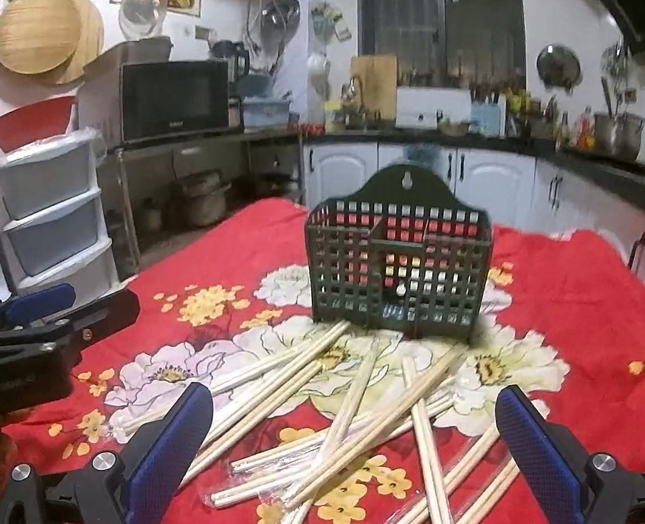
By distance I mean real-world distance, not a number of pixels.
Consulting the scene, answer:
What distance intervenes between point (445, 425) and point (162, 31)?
5.884 feet

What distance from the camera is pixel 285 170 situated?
6.370ft

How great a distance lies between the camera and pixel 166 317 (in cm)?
38.9

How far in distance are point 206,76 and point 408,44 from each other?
1682 mm

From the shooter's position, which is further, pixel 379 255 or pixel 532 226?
pixel 532 226

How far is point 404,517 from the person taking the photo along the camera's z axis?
0.15m

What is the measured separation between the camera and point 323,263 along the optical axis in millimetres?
348

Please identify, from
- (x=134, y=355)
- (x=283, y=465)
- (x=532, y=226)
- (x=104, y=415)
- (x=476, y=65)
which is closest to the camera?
(x=283, y=465)

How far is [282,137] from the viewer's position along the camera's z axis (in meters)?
1.86

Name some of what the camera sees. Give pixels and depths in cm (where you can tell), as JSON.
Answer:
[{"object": "microwave", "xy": [172, 98], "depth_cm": 95.2}, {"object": "table", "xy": [611, 328], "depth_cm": 28.6}, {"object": "dark green slotted utensil basket", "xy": [400, 275]}]

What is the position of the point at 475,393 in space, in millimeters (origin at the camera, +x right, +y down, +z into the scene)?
(124, 106, 246)

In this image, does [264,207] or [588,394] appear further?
[264,207]

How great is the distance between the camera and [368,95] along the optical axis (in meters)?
2.10

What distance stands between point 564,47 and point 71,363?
8.179 ft

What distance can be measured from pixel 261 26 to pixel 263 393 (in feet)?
7.44

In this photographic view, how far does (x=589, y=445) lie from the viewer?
0.17m

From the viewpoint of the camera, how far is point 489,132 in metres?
1.87

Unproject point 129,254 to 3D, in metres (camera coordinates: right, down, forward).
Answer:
(-0.618, -0.035, 0.981)
